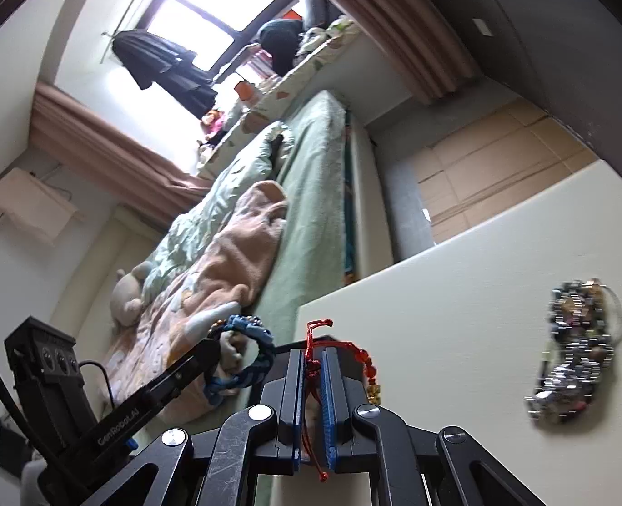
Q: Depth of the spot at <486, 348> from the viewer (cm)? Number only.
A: 18
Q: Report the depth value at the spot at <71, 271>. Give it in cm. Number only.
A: 162
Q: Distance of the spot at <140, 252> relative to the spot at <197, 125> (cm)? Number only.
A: 128
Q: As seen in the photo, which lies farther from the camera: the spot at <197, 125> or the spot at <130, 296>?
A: spot at <197, 125>
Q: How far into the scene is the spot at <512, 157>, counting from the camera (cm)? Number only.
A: 77
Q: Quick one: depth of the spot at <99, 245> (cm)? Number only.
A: 189
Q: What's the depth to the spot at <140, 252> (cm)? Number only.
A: 214
